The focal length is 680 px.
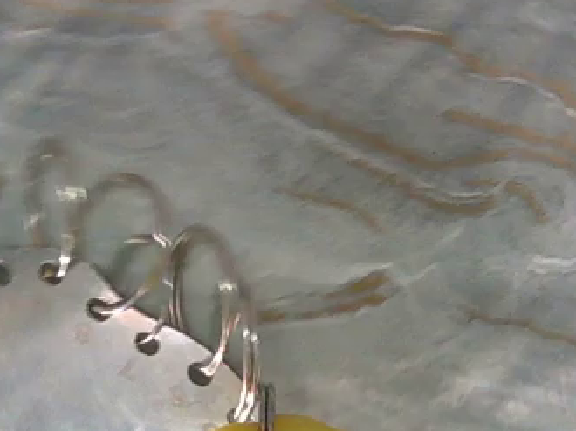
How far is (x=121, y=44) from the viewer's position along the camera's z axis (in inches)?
4.30

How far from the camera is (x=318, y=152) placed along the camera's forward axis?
10.9 centimetres

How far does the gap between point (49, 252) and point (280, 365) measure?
0.045 meters

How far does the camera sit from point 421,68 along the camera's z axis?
104 mm

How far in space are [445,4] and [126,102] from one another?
2.07 inches

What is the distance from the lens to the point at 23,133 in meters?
0.115

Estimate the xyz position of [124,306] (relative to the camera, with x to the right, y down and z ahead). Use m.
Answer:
(-0.029, 0.016, 0.119)

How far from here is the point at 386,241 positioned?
4.37 inches

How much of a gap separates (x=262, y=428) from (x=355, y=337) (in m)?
0.031

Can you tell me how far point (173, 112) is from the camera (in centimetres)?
11.1

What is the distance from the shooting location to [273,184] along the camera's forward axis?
11.1 centimetres

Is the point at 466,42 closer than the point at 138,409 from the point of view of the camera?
Yes

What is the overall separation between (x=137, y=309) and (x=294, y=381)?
0.099 ft

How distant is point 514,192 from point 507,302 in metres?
0.018

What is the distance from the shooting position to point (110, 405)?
0.124 m

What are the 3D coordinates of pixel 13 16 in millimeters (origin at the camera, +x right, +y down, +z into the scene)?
(-46, -33, 110)

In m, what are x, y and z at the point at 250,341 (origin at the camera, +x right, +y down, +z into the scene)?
(-0.007, 0.022, 0.118)

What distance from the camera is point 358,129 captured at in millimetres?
107

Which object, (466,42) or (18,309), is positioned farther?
(18,309)
